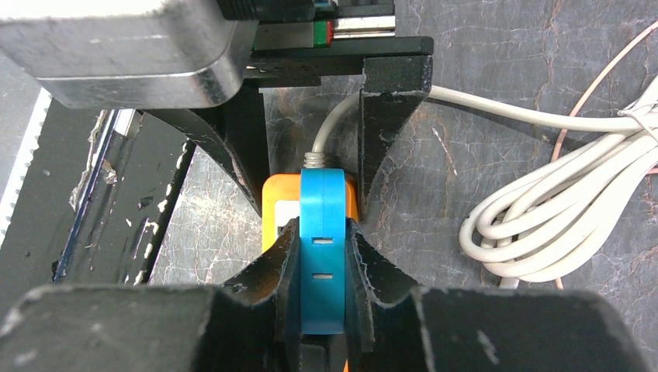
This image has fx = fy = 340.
The depth at the blue plug at pixel (322,205) is 11.8 cm.
Checking point (292,144) against point (305,222), the farther from the camera turns out to be point (292,144).
By my estimate, point (226,150) is 15.9 cm from the camera.
Comparing point (356,107) and point (288,176), the more distant object is point (356,107).
From the camera's viewpoint, the closer of point (462,122) and point (645,150) is point (645,150).
Point (462,122) lies at a distance from the blue plug at pixel (322,205) of about 13.4 cm.
